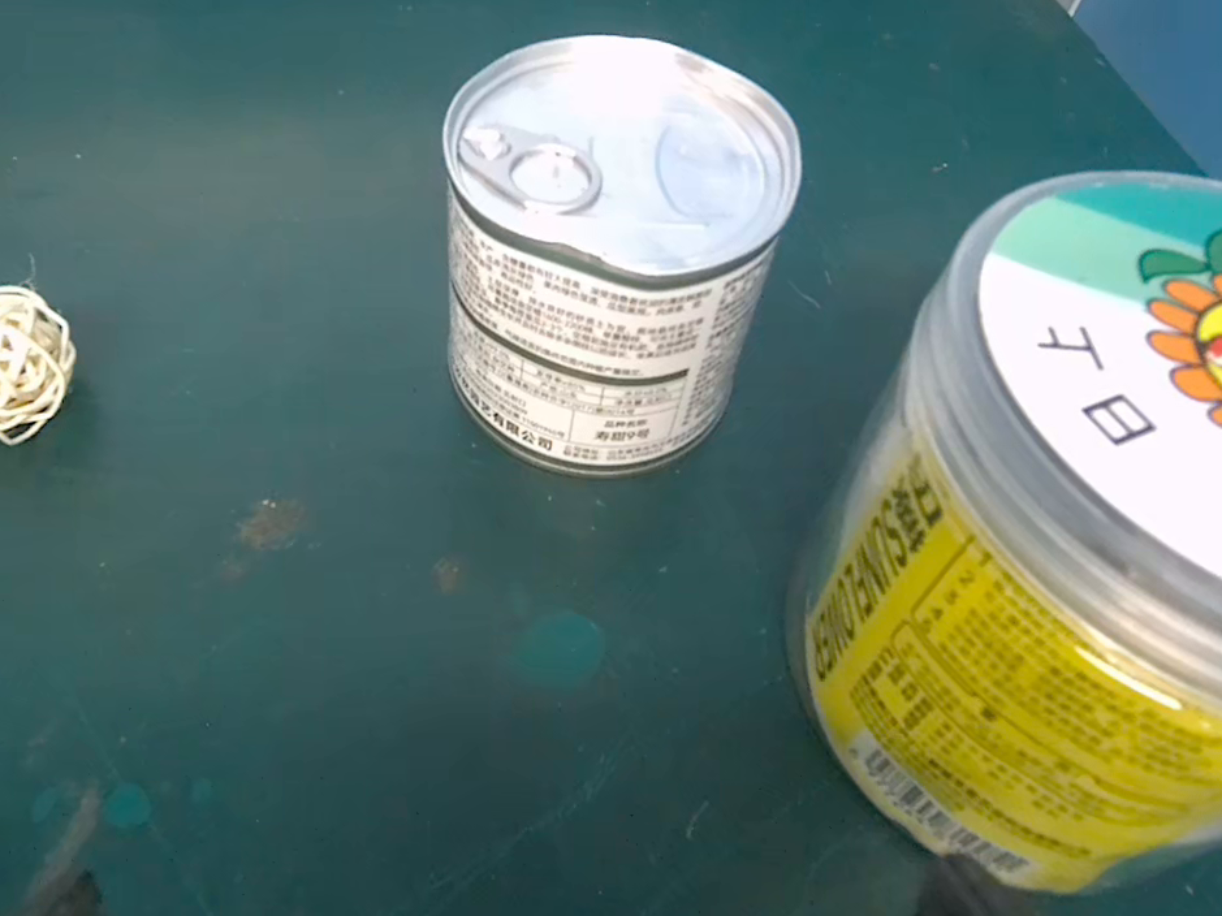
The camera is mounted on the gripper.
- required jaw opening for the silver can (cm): 6.7
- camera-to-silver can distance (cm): 19.1
